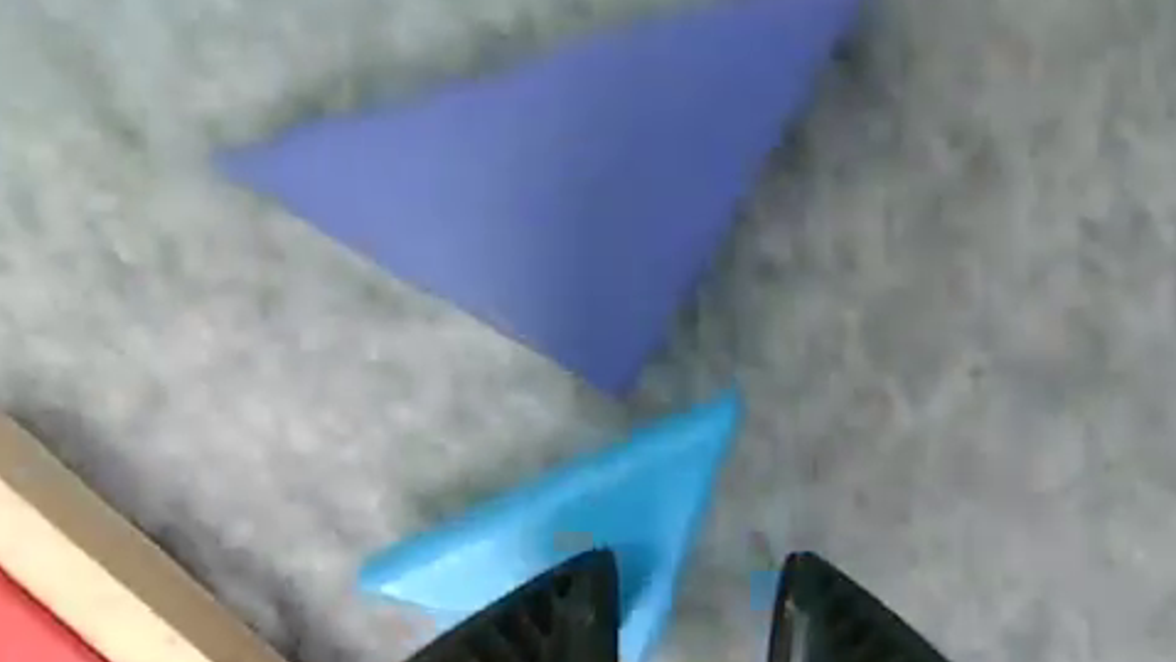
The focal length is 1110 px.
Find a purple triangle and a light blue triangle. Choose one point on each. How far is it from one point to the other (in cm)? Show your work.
Purple triangle: pixel (559, 193), depth ≈ 11.2 cm
Light blue triangle: pixel (635, 498), depth ≈ 12.5 cm
Offset in the image plane ≈ 3.3 cm
Depth offset = 12.5 - 11.2 = 1.3 cm
Total distance = √(offset in the image plane² + depth offset²) = √(3.3² + 1.3²) = 3.5 cm
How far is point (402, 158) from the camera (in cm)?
11.3
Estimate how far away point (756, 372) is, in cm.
12.4
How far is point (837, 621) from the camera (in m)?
0.112
